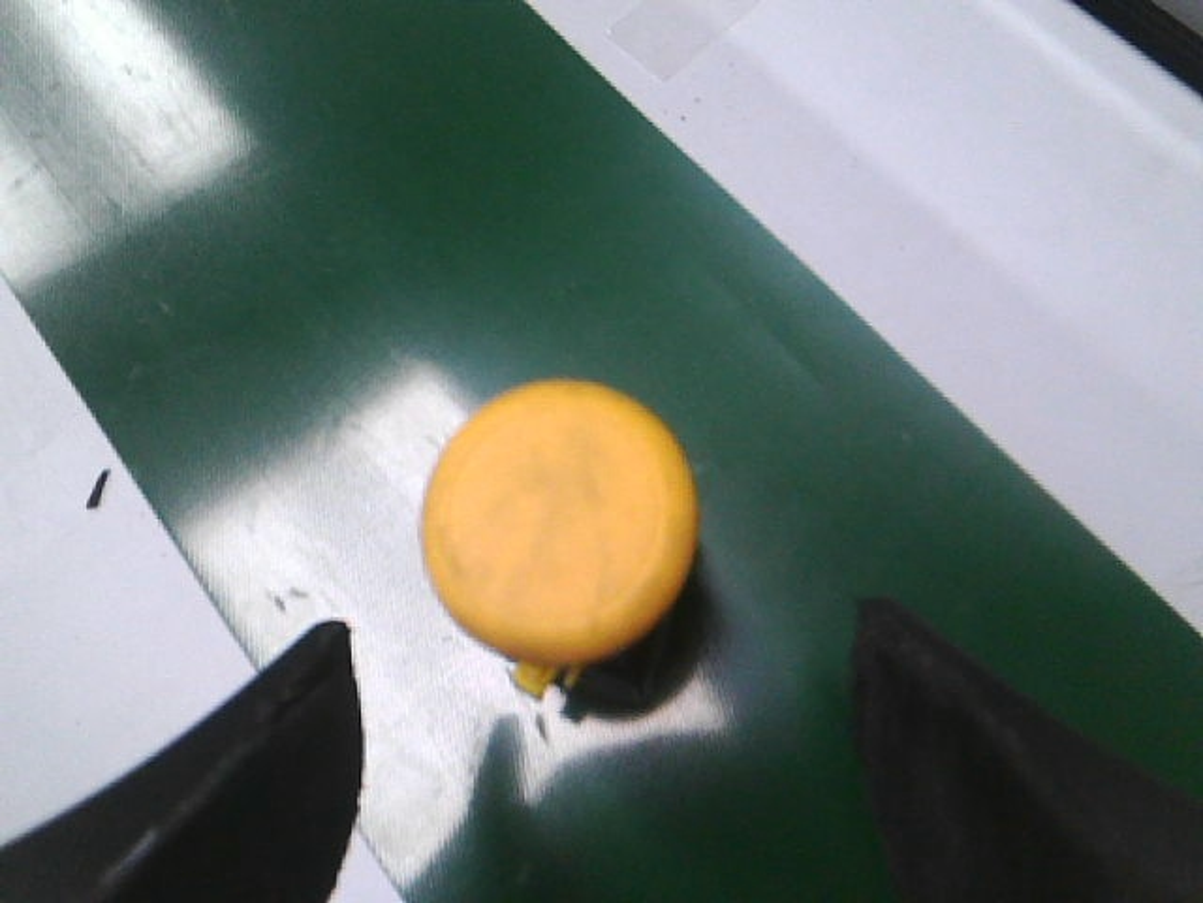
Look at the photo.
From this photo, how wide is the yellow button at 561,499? Approximately 3.6 cm.
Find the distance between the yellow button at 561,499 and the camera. Approximately 11.9 cm.
